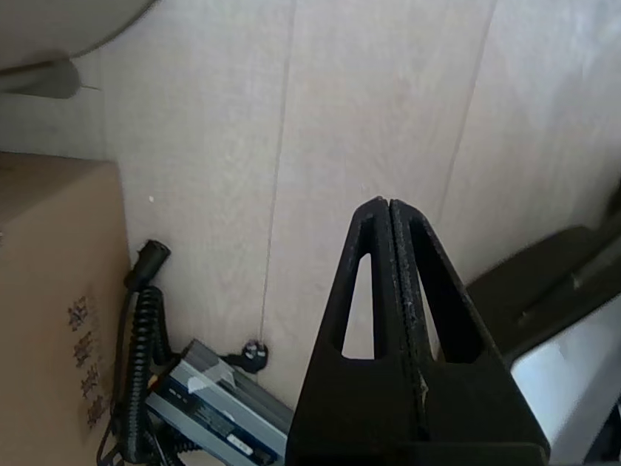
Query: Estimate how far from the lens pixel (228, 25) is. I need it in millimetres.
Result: Roughly 524 millimetres.
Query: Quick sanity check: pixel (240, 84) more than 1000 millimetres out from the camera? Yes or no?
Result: No.
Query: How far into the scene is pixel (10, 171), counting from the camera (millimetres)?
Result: 557 millimetres or so.
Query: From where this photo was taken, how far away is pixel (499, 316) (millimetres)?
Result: About 444 millimetres.
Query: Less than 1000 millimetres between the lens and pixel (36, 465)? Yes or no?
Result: Yes.
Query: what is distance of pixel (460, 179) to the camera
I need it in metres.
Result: It's 0.571 metres away.
